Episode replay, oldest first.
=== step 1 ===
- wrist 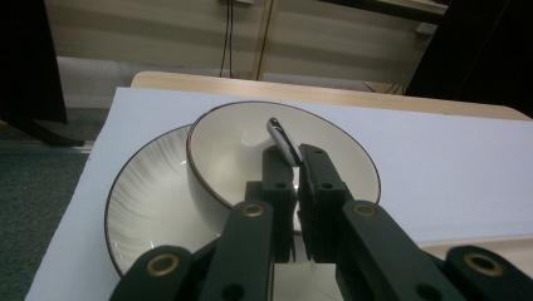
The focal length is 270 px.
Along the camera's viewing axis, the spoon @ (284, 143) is 11 centimeters out.
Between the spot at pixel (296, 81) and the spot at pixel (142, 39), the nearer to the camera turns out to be the spot at pixel (142, 39).
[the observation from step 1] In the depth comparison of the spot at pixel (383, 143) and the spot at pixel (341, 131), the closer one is the spot at pixel (341, 131).
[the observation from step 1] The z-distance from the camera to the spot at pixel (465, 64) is 127 centimeters.
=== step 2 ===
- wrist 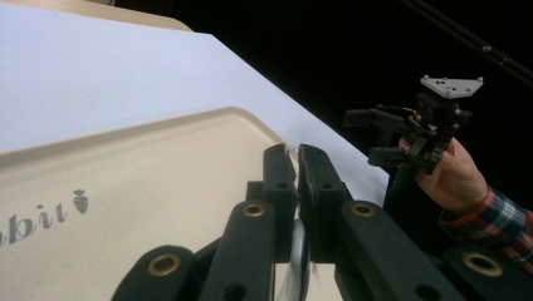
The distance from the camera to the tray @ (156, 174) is 24 centimeters.
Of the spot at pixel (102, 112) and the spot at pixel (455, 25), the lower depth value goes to the spot at pixel (102, 112).
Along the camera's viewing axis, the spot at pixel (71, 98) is 25 centimeters out.
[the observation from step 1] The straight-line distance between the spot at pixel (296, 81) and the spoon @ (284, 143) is 153 centimeters.
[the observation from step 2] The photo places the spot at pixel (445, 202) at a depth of 39 centimeters.
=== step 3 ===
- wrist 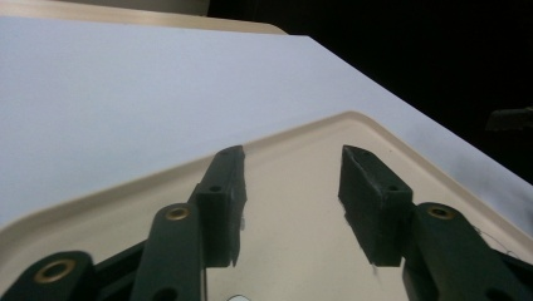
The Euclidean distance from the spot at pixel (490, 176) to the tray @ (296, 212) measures 38 centimeters.
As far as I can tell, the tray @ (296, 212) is 20 centimeters from the camera.
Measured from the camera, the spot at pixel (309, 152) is 27 centimeters away.
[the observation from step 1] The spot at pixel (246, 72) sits 145 centimeters from the camera.
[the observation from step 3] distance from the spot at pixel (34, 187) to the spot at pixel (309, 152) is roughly 21 centimeters
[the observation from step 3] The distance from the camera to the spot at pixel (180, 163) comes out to 18 centimeters.
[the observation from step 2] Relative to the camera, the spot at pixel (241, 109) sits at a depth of 39 centimeters.
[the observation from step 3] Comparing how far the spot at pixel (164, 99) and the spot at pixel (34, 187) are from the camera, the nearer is the spot at pixel (34, 187).
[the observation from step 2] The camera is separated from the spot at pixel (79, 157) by 21 centimeters.
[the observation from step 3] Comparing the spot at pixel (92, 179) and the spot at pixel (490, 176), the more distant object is the spot at pixel (490, 176).
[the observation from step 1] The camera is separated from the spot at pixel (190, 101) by 32 centimeters.
